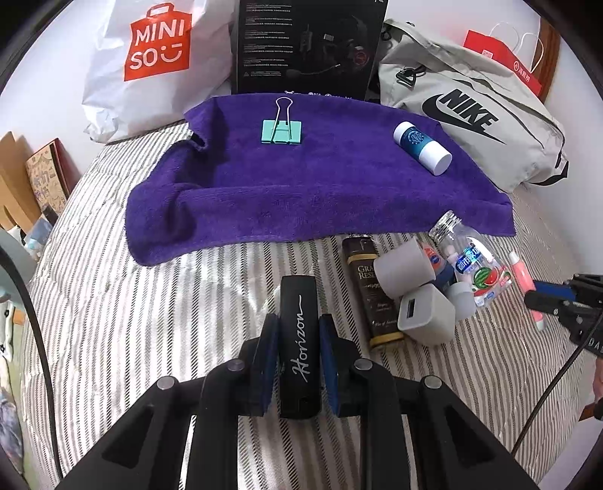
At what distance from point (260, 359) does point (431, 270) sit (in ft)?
0.341

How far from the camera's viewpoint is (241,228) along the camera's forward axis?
0.148 metres

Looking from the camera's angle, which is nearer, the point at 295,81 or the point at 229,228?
the point at 229,228

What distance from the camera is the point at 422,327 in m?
0.108

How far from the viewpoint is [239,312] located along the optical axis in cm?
13.2

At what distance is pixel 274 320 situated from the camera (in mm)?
116

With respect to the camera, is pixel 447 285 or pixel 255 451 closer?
pixel 255 451

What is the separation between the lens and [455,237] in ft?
0.497

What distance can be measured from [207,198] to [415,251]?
0.414 feet

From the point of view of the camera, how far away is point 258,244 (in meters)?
0.159

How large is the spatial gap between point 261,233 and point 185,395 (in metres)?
0.111

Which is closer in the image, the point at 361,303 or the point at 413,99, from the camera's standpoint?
the point at 361,303

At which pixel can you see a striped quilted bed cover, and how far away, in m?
(132, 320), 0.118 m

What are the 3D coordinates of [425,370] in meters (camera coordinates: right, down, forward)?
(0.080, 0.068, 0.118)

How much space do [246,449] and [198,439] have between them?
0.069 meters

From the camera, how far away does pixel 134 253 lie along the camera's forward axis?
0.122 m

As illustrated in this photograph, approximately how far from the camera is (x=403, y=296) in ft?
0.425

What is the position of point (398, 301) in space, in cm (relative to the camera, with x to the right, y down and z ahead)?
(6.5, 2.6, 14.0)
